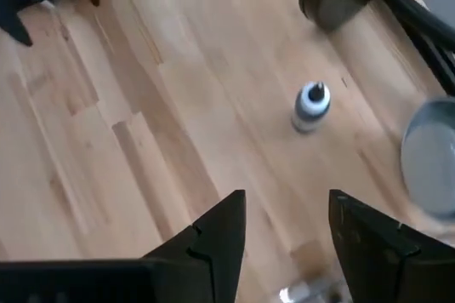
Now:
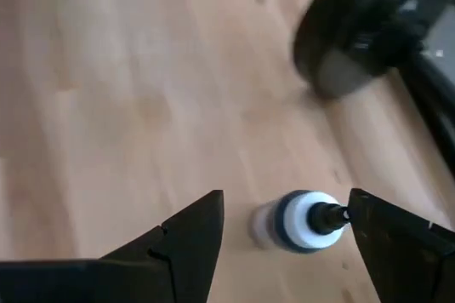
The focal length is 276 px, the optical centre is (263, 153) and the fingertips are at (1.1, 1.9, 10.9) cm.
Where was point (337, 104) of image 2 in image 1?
[337, 32]
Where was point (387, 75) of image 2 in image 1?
[373, 1]
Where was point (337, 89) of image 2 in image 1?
[335, 21]
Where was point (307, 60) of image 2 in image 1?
[310, 0]
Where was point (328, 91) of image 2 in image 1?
[329, 24]
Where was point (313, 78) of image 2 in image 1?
[317, 17]
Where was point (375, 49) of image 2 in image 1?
out of view
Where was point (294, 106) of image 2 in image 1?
[307, 42]
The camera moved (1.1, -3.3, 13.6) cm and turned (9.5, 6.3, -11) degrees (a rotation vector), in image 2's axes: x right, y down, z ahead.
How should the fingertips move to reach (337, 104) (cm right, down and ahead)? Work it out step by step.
Same point in image 1: (337, 32)
Lens distortion: small, but the point shifts too little to triangulate reliably
Estimated depth: about 25.8 cm
Right of the camera = (x - centre x) * depth / focal length = (337 - 263) * 25.8 / 276 = 6.9 cm
Down from the camera = (y - centre y) * depth / focal length = (104 - 153) * 25.8 / 276 = -4.6 cm
Offset = (right, down, depth) - fingertips = (6.9, -4.6, 25.8) - (1.1, 1.9, 10.9) = (5.8, -6.5, 14.9) cm
Between the fingers? no
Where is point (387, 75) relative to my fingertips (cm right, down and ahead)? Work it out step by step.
Same point in image 1: (373, 1)
Lens distortion: small
Corrected for the turn = (373, 1) rotated by (-9.5, -6.3, 11) degrees = (353, 78)
Parallax in x = 353 - 387 = -34 px
Pixels from centre = 353 - 263 = 90 px
Depth = (focal length * move right - pixels from centre * move ahead) / parallax = (276 * 1.1 - 90 * 13.6) / (-34) = (303.6 - 1224) / (-34) = -920.4 / (-34) = 27.1 cm
Right of the camera: about 12.3 cm
Down from the camera: about -7.8 cm
Offset = (right, down, depth) - fingertips = (12.3, -7.8, 27.1) - (1.1, 1.9, 10.9) = (11.2, -9.7, 16.2) cm
Between the fingers? no
